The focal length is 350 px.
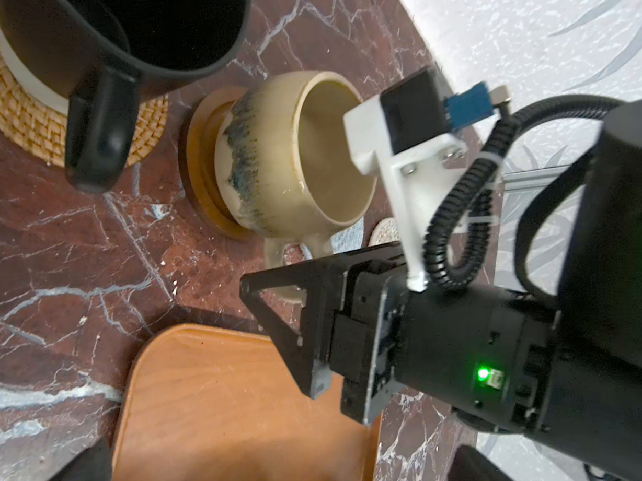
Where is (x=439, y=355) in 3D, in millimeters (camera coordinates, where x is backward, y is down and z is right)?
(-157, 47, 50)

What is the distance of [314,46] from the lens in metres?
0.355

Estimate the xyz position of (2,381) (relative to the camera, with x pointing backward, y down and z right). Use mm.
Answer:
(-157, 67, -163)

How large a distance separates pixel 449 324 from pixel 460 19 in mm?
532

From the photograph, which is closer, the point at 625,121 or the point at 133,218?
the point at 625,121

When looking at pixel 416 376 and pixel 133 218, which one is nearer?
pixel 416 376

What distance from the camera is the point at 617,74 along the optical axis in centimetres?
61.4

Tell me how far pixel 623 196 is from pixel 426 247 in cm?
6.1

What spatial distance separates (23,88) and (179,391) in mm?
189

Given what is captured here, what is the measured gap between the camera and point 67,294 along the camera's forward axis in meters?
0.182

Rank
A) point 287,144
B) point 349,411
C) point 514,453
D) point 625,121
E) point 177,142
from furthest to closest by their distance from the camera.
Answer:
point 514,453
point 177,142
point 287,144
point 349,411
point 625,121

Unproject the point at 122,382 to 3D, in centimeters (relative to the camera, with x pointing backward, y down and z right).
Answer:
(-20.3, 8.4, -12.5)

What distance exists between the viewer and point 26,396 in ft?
0.542

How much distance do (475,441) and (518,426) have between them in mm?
666

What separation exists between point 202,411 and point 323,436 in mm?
155

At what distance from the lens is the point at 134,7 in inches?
7.45

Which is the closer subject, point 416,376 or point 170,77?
point 170,77

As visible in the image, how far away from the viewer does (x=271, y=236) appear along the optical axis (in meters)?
0.227

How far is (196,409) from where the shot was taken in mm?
239

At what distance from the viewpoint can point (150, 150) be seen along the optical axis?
224mm

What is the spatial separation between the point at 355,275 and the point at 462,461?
0.085 meters

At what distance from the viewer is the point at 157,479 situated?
0.702 feet

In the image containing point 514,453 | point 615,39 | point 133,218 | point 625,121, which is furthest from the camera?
point 514,453
